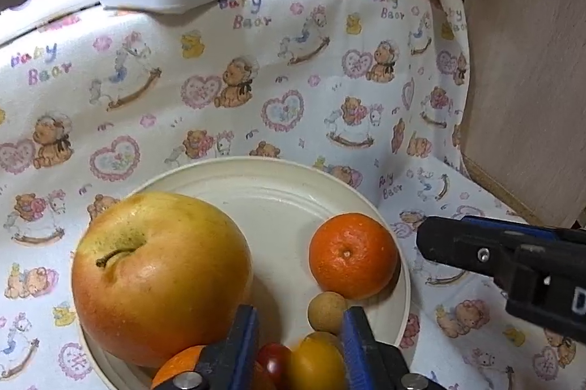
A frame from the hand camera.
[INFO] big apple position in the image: (160, 275)
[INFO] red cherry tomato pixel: (274, 363)
